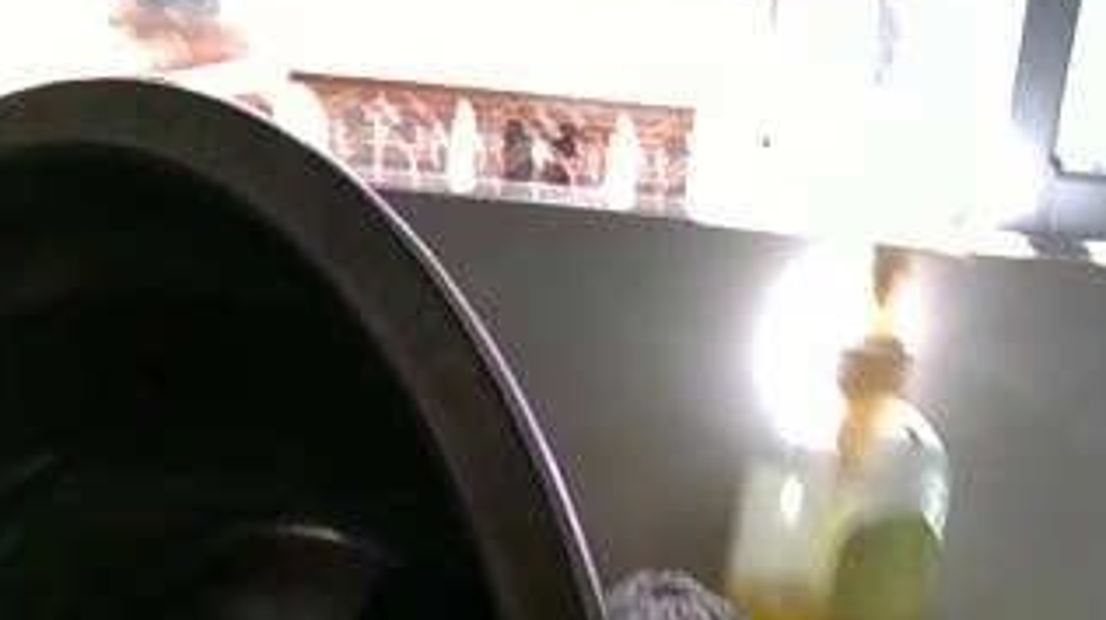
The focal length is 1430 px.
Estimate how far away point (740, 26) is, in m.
0.652
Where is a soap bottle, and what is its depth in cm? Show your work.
Position in the image: (841, 520)
Edge pixels: (748, 480), (943, 522)
Size in the image = √((943 − 748)² + (522 − 480)²) = 199 px
Actual size ≈ 6.9 cm
Depth = focal length × actual size / size in the image = 1430 × 6.9 / 199 = 49.6 cm
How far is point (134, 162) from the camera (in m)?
0.110
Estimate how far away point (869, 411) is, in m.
0.508
